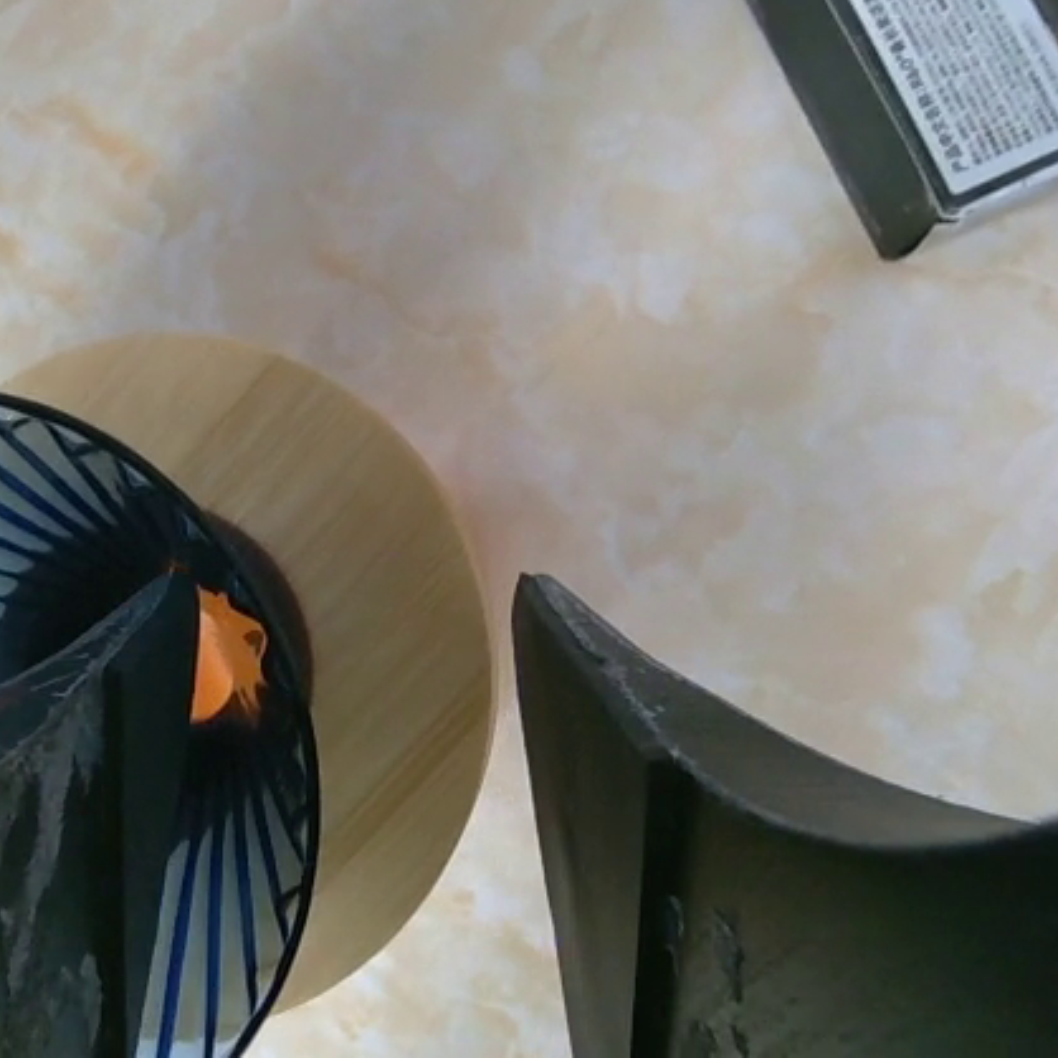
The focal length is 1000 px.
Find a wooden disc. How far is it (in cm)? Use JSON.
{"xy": [272, 449], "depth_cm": 16.9}
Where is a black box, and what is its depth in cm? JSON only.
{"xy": [947, 77], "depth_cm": 24.6}
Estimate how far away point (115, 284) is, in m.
0.335
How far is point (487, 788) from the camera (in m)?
0.295
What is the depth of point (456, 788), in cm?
16.0
